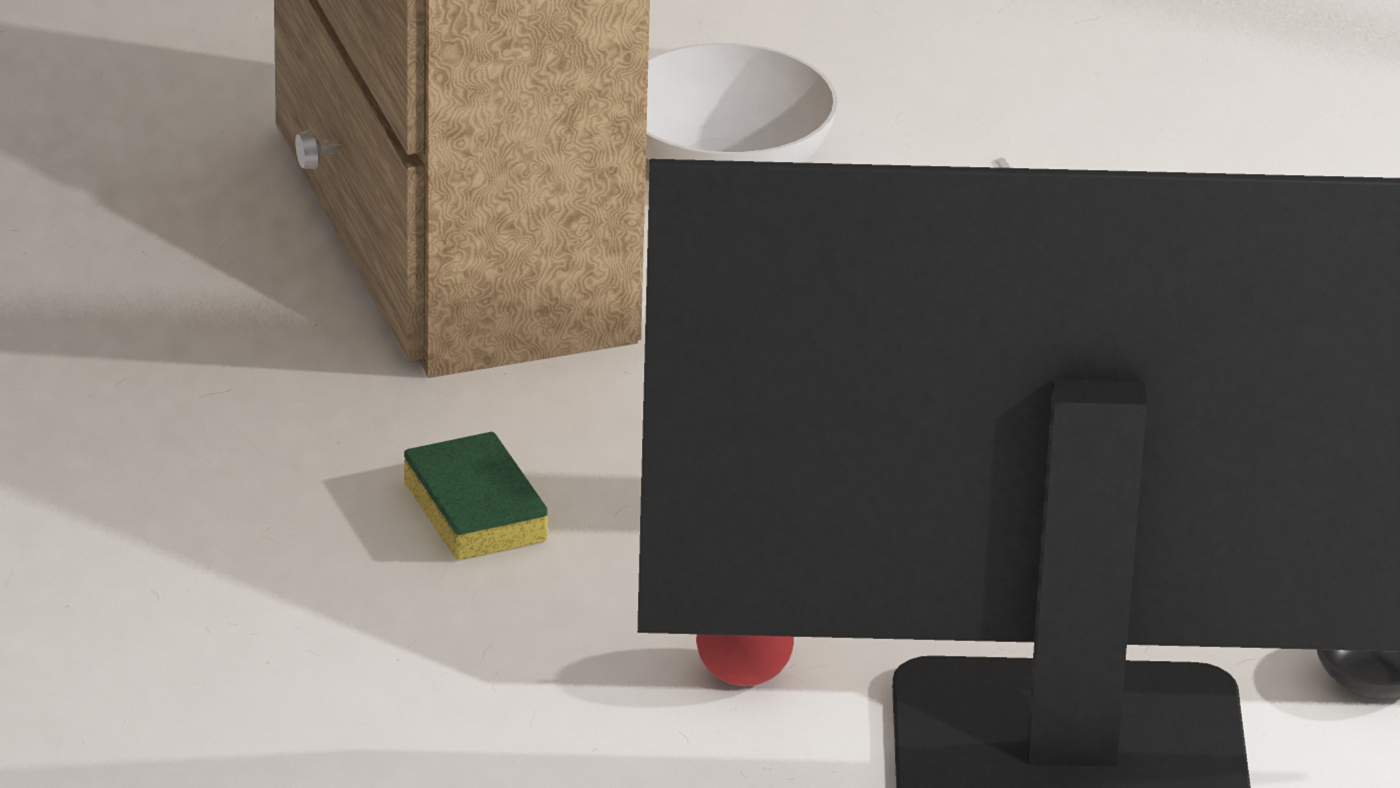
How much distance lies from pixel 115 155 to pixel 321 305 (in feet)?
0.830

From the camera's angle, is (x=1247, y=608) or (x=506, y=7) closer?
(x=1247, y=608)

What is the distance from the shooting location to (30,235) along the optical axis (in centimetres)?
413.9

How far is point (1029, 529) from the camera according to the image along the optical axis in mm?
3567

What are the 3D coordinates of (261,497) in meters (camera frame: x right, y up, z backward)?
(-0.291, -0.069, -3.872)

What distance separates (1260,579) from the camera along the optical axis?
3.587 m

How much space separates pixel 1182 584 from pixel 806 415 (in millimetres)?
263

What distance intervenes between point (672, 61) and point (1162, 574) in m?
0.832

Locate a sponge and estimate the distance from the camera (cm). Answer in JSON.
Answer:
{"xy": [475, 495], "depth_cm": 383.4}

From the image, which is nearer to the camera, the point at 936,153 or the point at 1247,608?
the point at 1247,608

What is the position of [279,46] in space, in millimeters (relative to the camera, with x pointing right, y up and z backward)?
(-303, 251, -4209)

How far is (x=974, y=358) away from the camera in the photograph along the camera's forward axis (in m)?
3.499

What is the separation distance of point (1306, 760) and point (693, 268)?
0.528 m

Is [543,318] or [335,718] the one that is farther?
[543,318]

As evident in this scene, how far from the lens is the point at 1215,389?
3.510 m

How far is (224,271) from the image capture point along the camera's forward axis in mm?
4106

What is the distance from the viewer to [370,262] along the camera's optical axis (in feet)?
13.299

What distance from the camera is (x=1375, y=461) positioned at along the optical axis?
3.538 m
